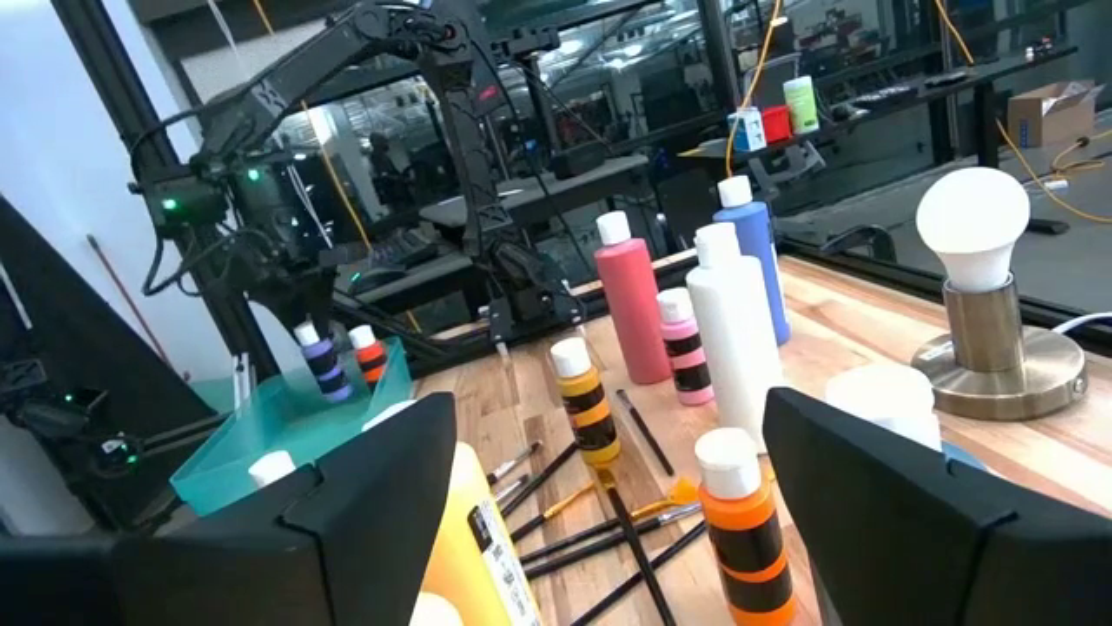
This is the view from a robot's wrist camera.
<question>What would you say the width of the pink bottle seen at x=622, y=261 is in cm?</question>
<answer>4.5 centimetres.</answer>
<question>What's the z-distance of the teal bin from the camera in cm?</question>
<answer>73.3 centimetres.</answer>
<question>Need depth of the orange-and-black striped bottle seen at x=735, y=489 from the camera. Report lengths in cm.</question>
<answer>24.7 centimetres.</answer>
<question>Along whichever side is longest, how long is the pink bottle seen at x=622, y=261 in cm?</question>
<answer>16.9 centimetres.</answer>
